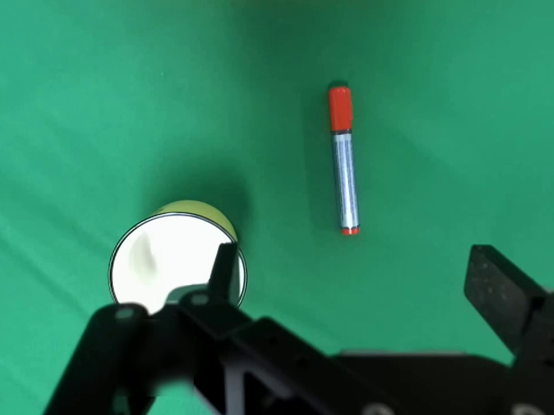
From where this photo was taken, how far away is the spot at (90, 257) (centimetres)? about 37.7 cm
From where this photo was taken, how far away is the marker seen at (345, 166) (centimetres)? about 37.3 cm
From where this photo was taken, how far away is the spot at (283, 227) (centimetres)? about 39.1 cm
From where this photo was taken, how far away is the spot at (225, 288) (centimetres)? about 12.5 cm
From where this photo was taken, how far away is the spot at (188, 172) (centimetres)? about 37.1 cm
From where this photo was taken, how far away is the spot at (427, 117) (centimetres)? about 38.8 cm
